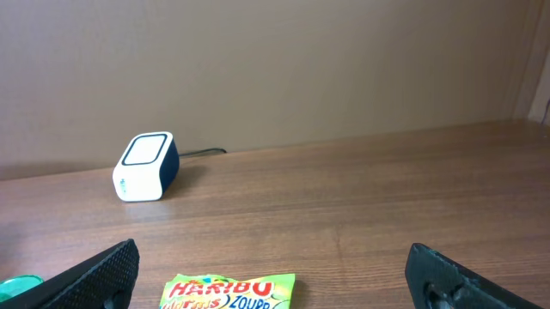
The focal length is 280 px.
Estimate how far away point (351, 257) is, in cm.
32.3
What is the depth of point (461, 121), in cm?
61.2
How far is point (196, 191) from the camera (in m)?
0.50
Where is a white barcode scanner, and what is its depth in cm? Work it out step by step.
Location: (148, 166)
Endpoints: (114, 169), (178, 164)
Size in pixels = sqrt((178 - 114)^2 + (169 - 164)^2) = 64 px
Physical size ≈ 11.2 cm
Depth = focal length * physical size / size in pixels = 280 * 11.2 / 64 = 49.0 cm
